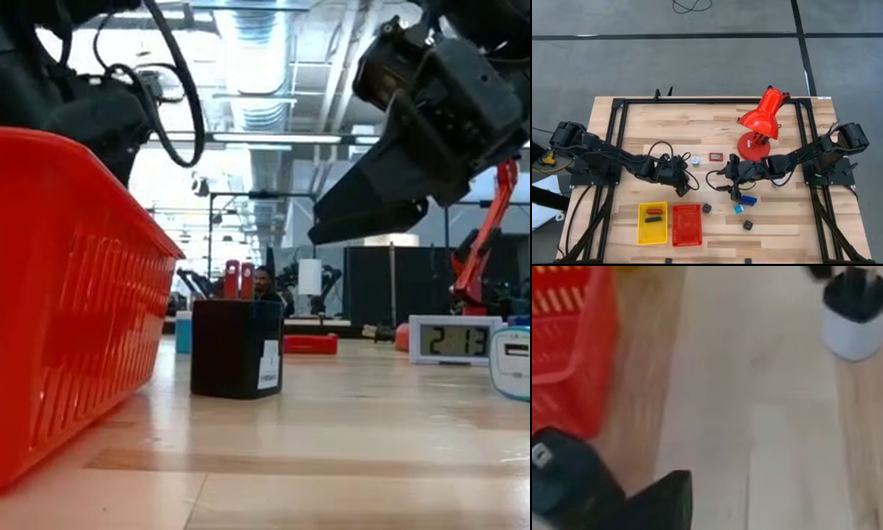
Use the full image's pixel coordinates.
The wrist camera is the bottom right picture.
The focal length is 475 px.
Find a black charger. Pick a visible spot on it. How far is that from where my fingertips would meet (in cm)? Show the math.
Where the fingertips would meet: pixel (813, 493), depth ≈ 10.9 cm
Black charger: pixel (554, 475), depth ≈ 17.5 cm
Ahead = object depth − fingertip depth = 17.5 − 10.9 = 6.6 cm
Right of the fingertips ≈ -8.9 cm
Down from the fingertips ≈ 0.5 cm
Total distance = √(ahead² + right² + down²) = √(6.6² + (-8.9)² + 0.5²) = 11.1 cm
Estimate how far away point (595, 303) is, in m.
0.22
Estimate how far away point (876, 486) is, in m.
0.20
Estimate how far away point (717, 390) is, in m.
0.24
